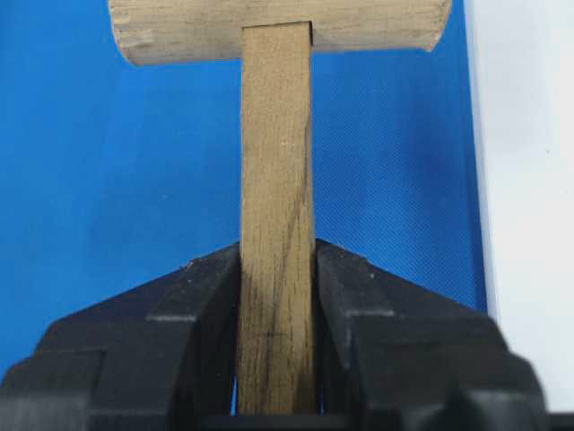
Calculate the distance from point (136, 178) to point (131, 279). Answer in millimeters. Around 50mm.
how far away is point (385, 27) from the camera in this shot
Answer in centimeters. Around 15.0cm.
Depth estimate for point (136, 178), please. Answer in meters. Approximately 0.270m.
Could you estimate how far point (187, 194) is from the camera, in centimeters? The camera is 26.2cm from point (187, 194).
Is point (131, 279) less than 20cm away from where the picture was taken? no
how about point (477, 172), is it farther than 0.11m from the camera yes
